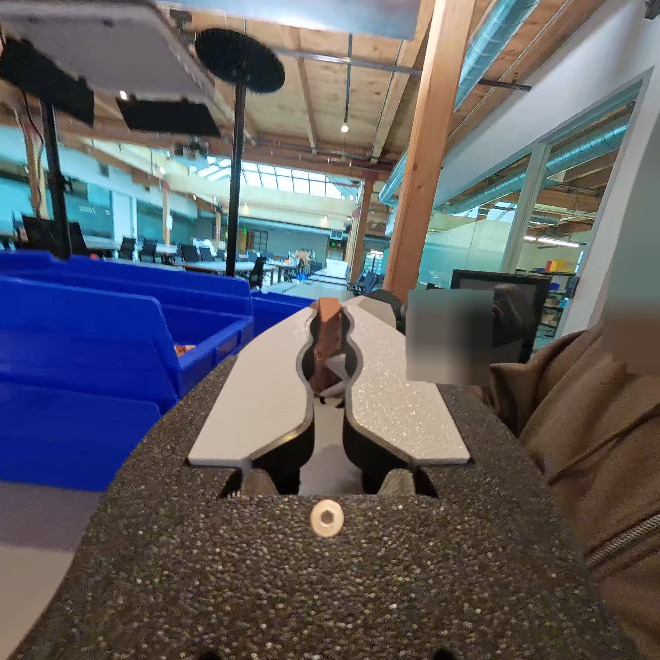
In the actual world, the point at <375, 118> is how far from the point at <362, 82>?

~0.90 m

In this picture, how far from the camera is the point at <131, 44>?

~0.46 m

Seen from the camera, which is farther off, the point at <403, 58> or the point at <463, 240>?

The point at <463, 240>

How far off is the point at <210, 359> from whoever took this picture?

~0.26 m

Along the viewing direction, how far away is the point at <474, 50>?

~1.97 m

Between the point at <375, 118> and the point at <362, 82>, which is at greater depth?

The point at <375, 118>

